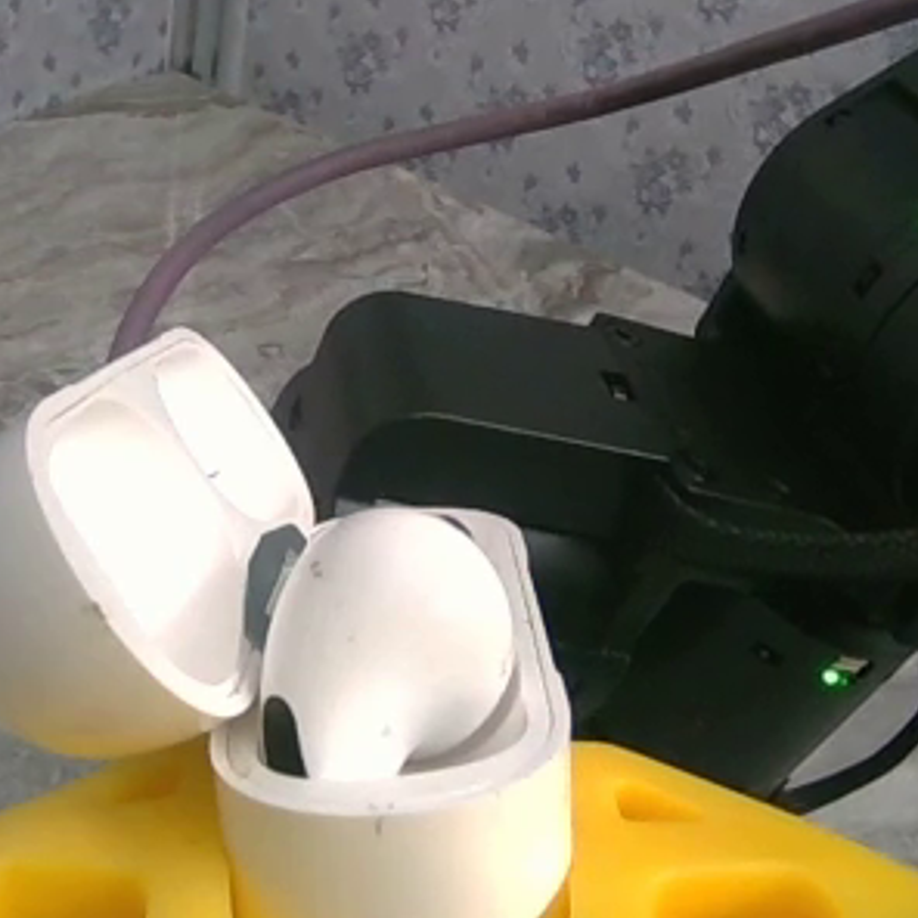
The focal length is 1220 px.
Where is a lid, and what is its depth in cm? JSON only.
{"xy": [110, 575], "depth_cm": 6.4}
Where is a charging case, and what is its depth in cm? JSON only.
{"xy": [373, 857], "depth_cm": 6.3}
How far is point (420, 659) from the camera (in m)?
0.070
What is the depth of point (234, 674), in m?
0.071
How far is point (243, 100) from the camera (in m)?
0.851
